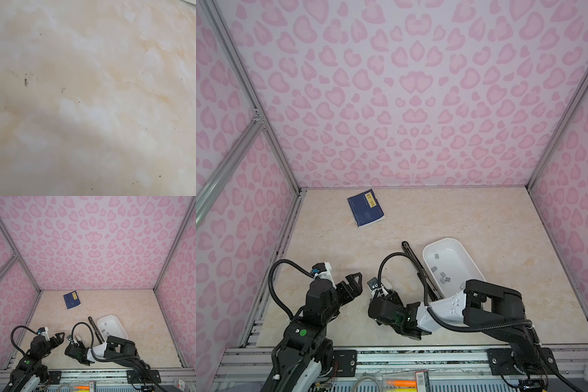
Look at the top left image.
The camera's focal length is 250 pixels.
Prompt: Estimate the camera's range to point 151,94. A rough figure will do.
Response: approximately 0.25 m

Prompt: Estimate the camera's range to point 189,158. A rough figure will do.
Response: approximately 0.24 m

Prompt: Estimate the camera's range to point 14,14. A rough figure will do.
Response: approximately 0.22 m

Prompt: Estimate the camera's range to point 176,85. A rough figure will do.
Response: approximately 0.27 m

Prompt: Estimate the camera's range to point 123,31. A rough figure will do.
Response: approximately 0.27 m

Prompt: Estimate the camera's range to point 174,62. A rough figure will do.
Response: approximately 0.28 m

